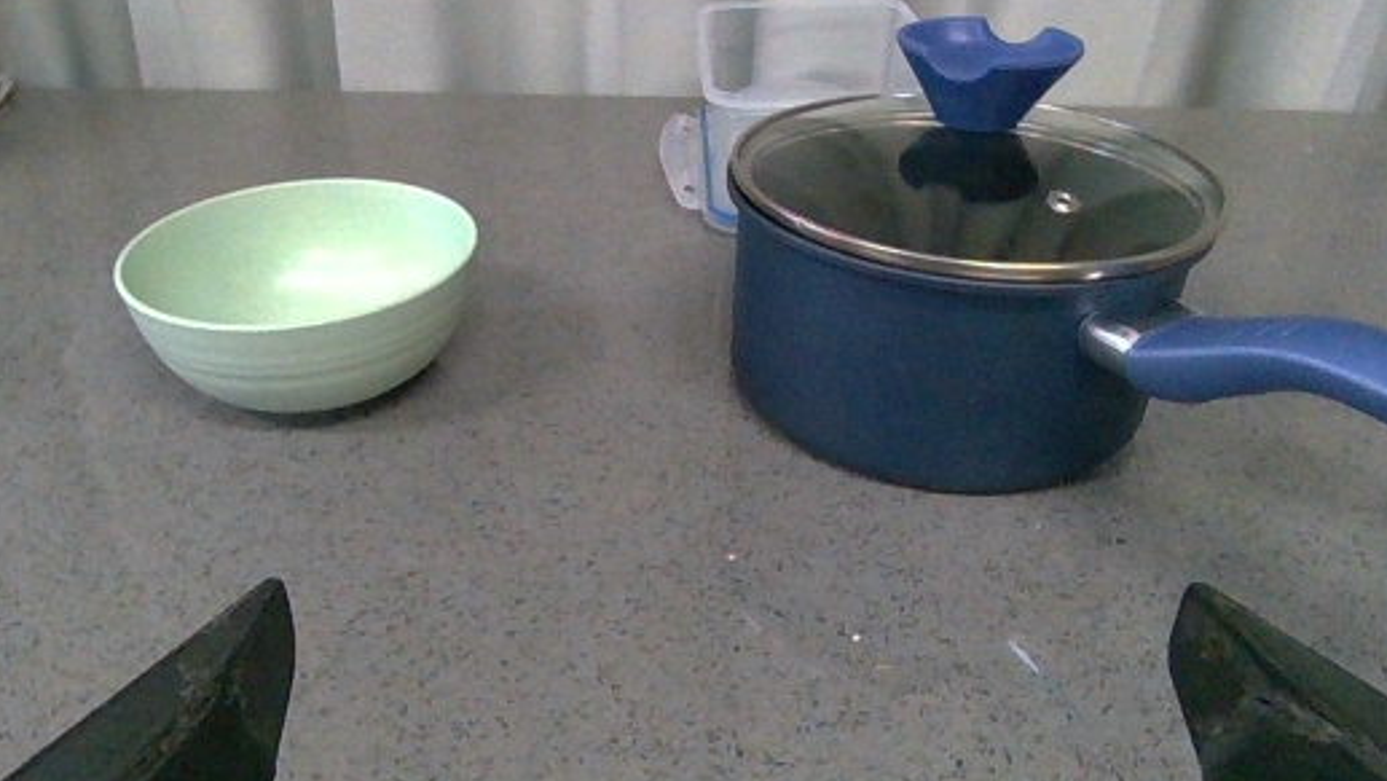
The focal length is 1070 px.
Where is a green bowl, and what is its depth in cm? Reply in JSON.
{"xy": [296, 288], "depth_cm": 46.8}
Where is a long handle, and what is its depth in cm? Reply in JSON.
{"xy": [1291, 366], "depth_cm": 27.2}
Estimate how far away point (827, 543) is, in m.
0.344
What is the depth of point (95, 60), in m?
0.799
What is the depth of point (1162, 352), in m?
0.302
